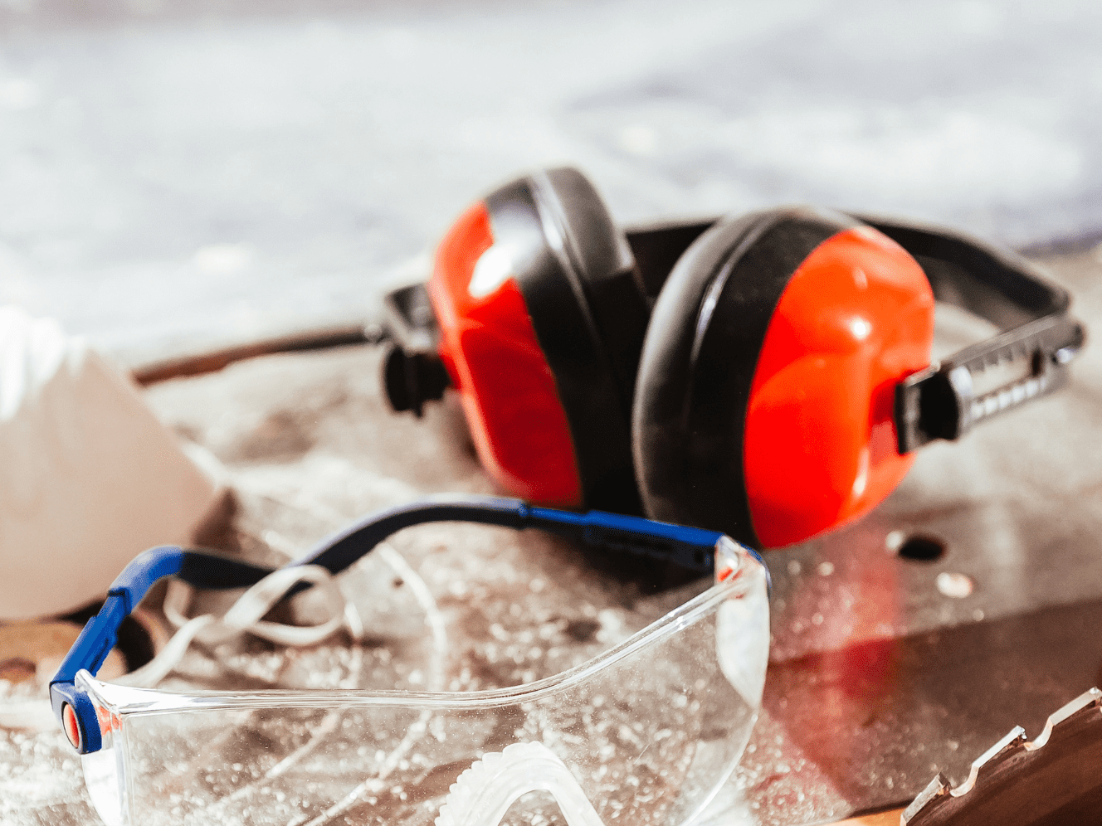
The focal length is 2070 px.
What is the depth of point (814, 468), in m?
0.487
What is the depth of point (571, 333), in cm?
49.0
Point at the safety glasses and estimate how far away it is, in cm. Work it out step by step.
Position in the image: (417, 750)
Opposite edges: (88, 786), (762, 682)
Size in pixels = √((762 − 88)² + (786 − 682)²) = 682 px
Real size ≈ 14.8 cm
Distance from the camera = focal length × real size / size in pixels = 2070 × 14.8 / 682 = 44.9 cm
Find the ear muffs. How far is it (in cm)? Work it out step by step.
Position in the image: (714, 357)
Opposite edges: (394, 347), (1069, 363)
Size in pixels = √((1069 − 394)² + (363 − 347)²) = 675 px
Real size ≈ 16.1 cm
Distance from the camera = focal length × real size / size in pixels = 2070 × 16.1 / 675 = 49.4 cm
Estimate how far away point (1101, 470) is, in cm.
57.8
